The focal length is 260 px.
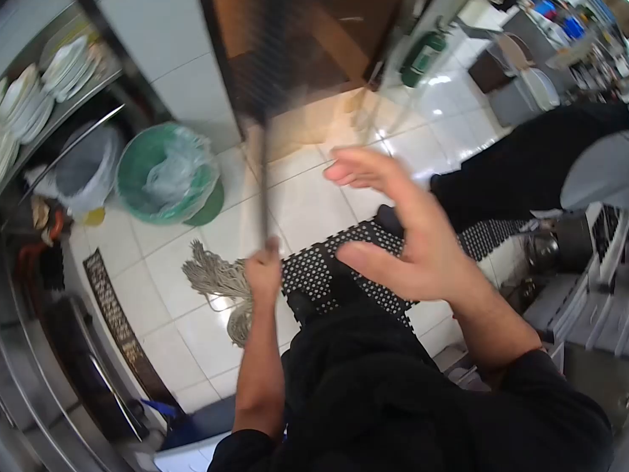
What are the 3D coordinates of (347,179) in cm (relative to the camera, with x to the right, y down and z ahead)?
(3.2, -5.5, 24.5)

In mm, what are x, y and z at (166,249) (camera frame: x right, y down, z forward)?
(-826, 71, 1287)

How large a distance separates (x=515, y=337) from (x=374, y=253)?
0.246m

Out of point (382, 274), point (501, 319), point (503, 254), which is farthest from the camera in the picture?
point (503, 254)

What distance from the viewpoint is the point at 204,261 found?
130.7cm

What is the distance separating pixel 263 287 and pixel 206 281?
0.909 m

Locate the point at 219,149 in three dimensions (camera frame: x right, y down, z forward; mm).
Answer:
(-507, -464, 1277)

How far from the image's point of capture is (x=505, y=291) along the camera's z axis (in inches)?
59.82

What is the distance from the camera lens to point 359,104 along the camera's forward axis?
1.408 metres

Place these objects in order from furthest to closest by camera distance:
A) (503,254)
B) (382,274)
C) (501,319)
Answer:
(503,254), (501,319), (382,274)

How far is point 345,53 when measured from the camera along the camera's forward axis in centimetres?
147.7

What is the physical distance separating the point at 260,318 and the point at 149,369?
1.369 m

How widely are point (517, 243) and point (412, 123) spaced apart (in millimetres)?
1212

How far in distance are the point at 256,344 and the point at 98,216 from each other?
151.1 cm

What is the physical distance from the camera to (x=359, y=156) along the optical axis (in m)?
0.186

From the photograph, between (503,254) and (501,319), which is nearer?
(501,319)

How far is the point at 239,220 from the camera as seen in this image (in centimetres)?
140.4

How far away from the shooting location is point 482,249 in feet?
5.093

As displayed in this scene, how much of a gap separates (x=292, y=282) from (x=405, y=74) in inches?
55.03

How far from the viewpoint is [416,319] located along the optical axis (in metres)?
1.419

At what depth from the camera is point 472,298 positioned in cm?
21.1
